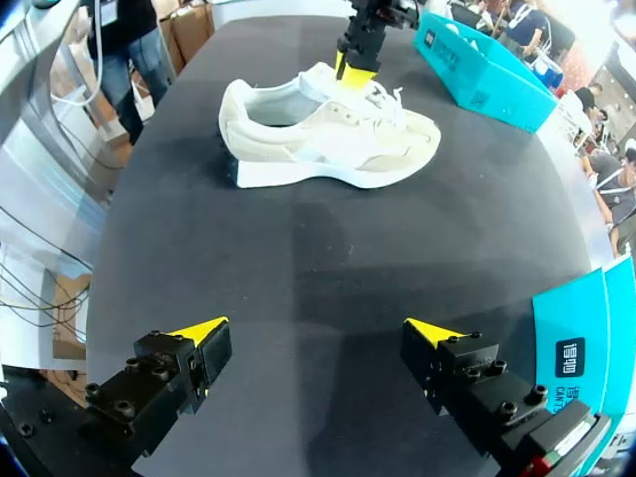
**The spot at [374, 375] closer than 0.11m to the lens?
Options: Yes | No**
No

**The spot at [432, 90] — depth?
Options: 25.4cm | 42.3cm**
42.3cm

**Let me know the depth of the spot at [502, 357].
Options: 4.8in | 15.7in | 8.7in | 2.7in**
8.7in

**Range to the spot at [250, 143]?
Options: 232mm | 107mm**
232mm

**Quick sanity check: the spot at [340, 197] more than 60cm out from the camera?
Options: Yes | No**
No

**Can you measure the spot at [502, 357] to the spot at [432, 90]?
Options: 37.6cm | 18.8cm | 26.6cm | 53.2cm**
53.2cm

